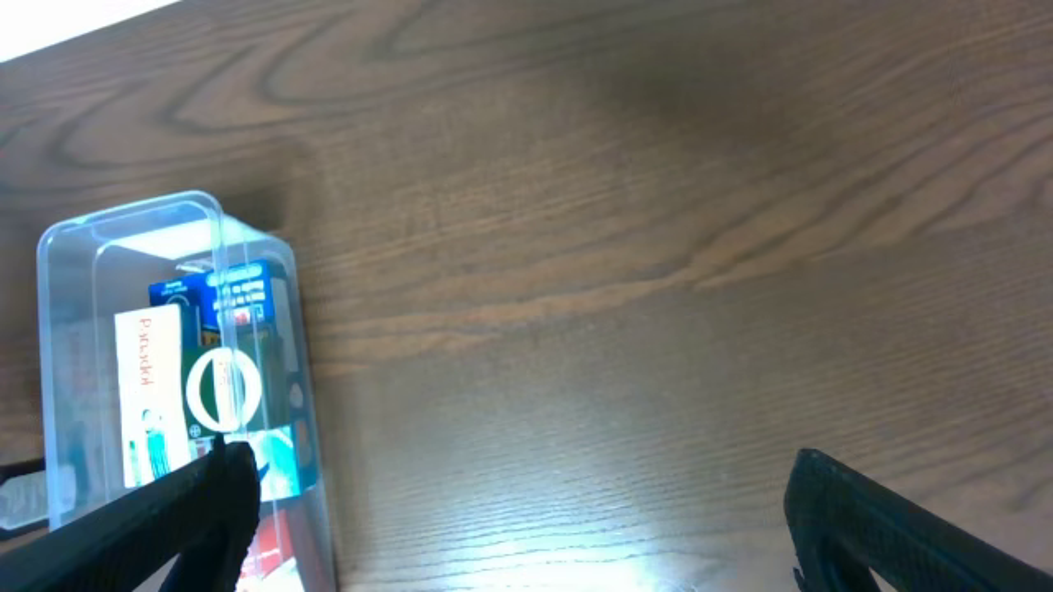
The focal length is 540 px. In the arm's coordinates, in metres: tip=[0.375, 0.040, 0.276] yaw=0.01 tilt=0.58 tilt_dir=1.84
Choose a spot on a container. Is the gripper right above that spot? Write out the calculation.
Container: pixel (155, 268)
Spot straight below the gripper: (590, 395)
Gap right in the picture ≈ -0.331 m
Gap up in the picture ≈ 0.093 m
Picture right, in the arm's axes = (cos(yaw), sin(yaw)) = (cos(0.01), sin(0.01)) = (1.000, 0.010)
Picture up, in the arm's axes = (-sin(yaw), cos(yaw)) = (-0.010, 1.000)
Move = gap right * picture right + gap up * picture up = -0.331 * (1.000, 0.010) + 0.093 * (-0.010, 1.000) = (-0.332, 0.090) m
New position = tip + move = (0.375, 0.040) + (-0.332, 0.090) = (0.043, 0.130) m
Length of the move = sqrt((-0.332)^2 + 0.090^2) = 0.344 m
Lined up (within 0.02 m)? 0.344 >= 0.02, so no
